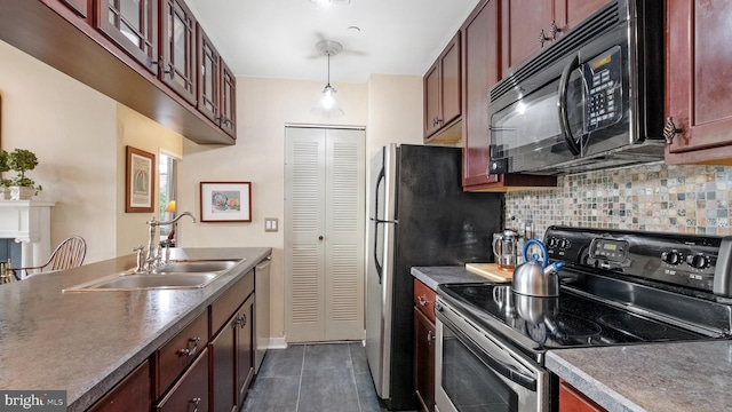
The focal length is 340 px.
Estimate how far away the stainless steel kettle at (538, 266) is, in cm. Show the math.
Opposite edges: (536, 239), (536, 297)
Actual size ≈ 22.0 cm
Size in the image = 297 - 239 = 58 px
Depth = focal length · actual size / size in the image = 340 · 22.0 / 58 = 129.0 cm
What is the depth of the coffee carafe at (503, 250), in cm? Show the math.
Opposite edges: (506, 229), (504, 270)
Actual size ≈ 22.3 cm
Size in the image = √((506 - 504)² + (270 - 229)²) = 41 px
Depth = focal length · actual size / size in the image = 340 · 22.3 / 41 = 184.9 cm
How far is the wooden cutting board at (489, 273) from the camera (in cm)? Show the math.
Opposite edges: (466, 263), (511, 278)
Actual size ≈ 25.1 cm
Size in the image = √((511 - 466)² + (278 - 263)²) = 47 px
Depth = focal length · actual size / size in the image = 340 · 25.1 / 47 = 181.6 cm
